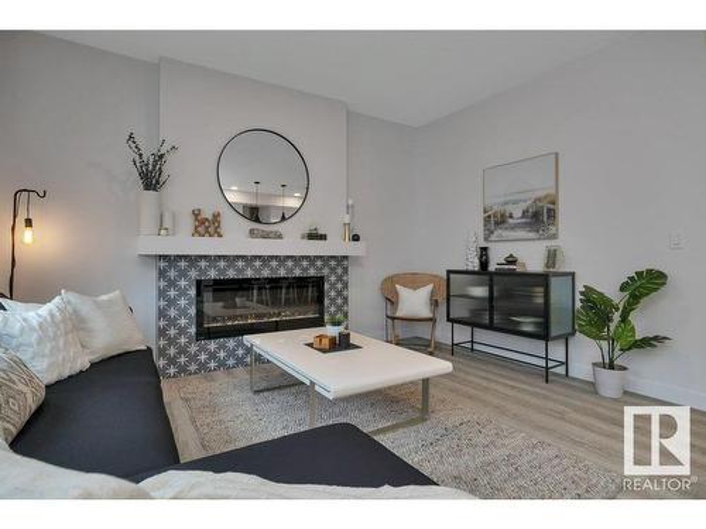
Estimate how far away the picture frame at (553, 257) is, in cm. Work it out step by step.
Edge pixels: (553, 244), (553, 270)
True size ≈ 22.4 cm
Size in the image = 270 - 244 = 26 px
Focal length ≈ 370 px
Depth = focal length × true size / size in the image = 370 × 22.4 / 26 = 318.8 cm
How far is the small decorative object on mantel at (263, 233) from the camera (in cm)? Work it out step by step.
Edge pixels: (248, 232), (282, 233)
True size ≈ 33.7 cm
Size in the image = √((282 - 248)² + (233 - 232)²) = 34 px
Depth = focal length × true size / size in the image = 370 × 33.7 / 34 = 366.7 cm
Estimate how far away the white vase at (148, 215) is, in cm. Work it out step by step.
Edge pixels: (149, 190), (149, 235)
True size ≈ 36.8 cm
Size in the image = 235 - 190 = 45 px
Depth = focal length × true size / size in the image = 370 × 36.8 / 45 = 302.6 cm
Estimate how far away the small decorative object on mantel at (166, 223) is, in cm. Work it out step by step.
Edge pixels: (168, 210), (165, 236)
True size ≈ 22.2 cm
Size in the image = √((168 - 165)² + (236 - 210)²) = 26 px
Depth = focal length × true size / size in the image = 370 × 22.2 / 26 = 315.9 cm
